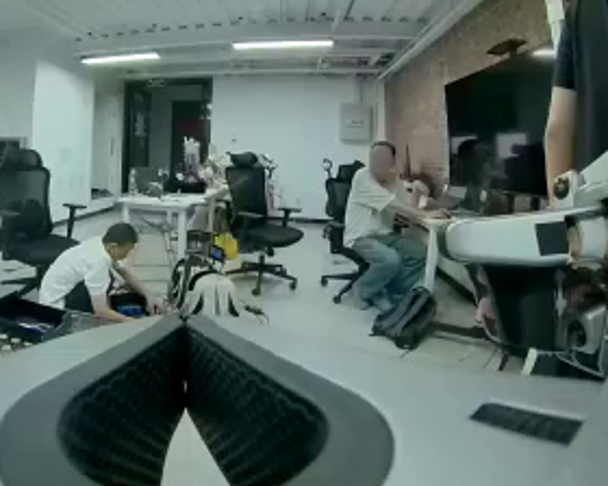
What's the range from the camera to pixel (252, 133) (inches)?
About 191.5 in from the camera.

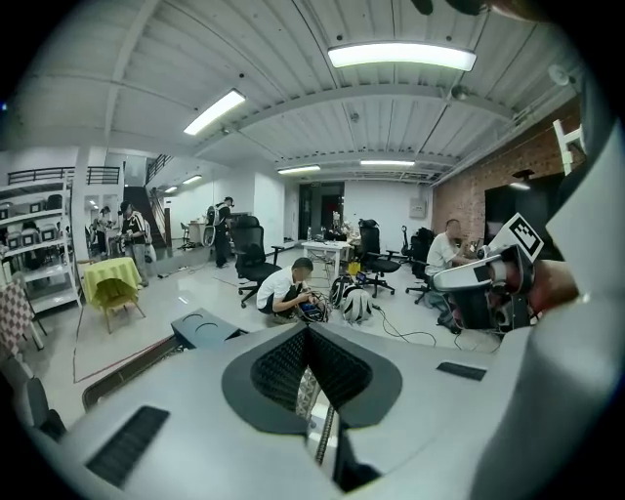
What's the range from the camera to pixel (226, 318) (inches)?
About 58.5 in from the camera.

